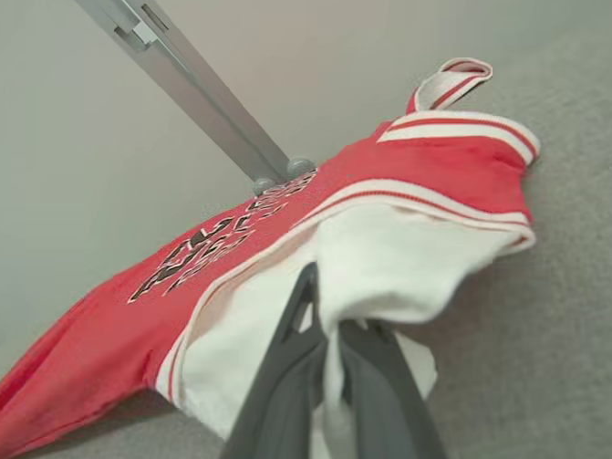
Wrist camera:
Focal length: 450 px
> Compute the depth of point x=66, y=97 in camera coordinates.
about 61.3 centimeters
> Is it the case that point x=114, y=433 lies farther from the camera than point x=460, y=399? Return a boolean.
true
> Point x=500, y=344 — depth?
about 14.8 centimeters
